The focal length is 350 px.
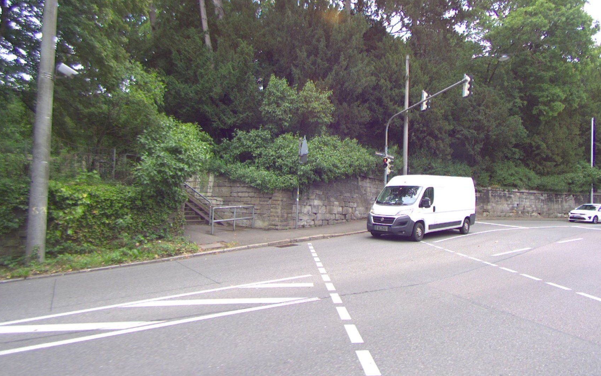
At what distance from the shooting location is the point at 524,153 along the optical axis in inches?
1263

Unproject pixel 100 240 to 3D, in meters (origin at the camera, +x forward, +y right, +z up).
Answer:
(9.71, -5.49, -1.38)

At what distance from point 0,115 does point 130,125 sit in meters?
3.52

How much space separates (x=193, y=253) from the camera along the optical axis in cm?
982

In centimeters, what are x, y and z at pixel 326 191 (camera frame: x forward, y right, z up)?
(1580, 122, -15)

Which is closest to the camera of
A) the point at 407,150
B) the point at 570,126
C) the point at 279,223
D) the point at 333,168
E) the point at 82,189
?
the point at 82,189

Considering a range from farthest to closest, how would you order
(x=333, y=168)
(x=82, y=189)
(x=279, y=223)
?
(x=333, y=168) > (x=279, y=223) > (x=82, y=189)

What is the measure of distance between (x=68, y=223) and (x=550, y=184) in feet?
110

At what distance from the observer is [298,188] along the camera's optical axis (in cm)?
1461

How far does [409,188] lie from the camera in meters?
14.8

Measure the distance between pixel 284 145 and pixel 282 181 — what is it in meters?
1.83

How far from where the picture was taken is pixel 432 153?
2478cm

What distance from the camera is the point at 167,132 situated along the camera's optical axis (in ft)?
34.6

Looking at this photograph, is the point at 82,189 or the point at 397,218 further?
the point at 397,218

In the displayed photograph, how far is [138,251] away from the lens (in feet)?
30.2

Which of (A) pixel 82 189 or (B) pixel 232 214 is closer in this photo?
(A) pixel 82 189

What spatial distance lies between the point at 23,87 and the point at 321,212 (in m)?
12.1

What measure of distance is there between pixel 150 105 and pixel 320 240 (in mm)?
6980

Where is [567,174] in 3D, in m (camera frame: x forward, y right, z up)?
(29.82, 23.62, 1.12)

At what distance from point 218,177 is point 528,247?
12.1 m

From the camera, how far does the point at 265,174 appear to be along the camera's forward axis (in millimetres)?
14107

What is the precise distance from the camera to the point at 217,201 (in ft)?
50.3

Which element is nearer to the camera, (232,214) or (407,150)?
(232,214)
